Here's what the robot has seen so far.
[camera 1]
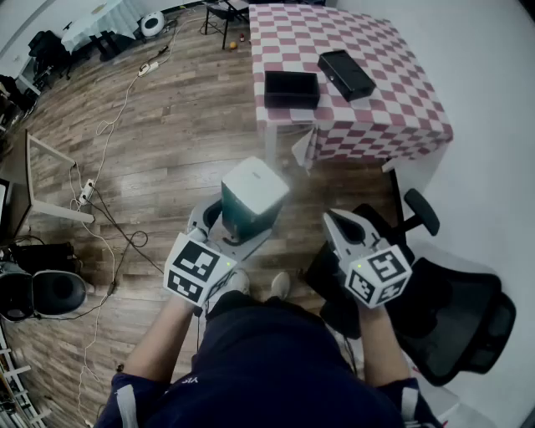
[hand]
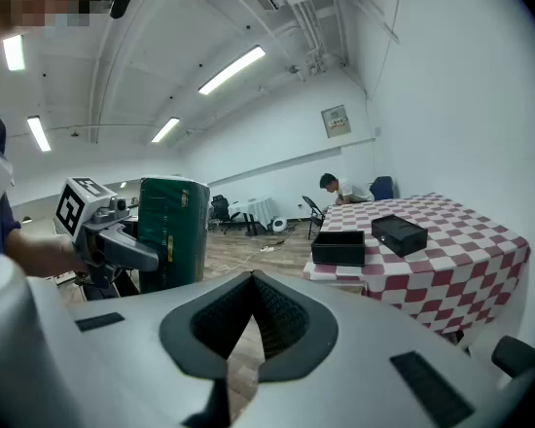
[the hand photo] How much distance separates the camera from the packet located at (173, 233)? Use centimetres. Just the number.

14

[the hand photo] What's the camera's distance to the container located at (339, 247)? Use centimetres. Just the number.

53

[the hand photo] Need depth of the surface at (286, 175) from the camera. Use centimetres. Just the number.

328

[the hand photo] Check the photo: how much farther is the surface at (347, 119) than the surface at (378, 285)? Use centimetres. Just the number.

186

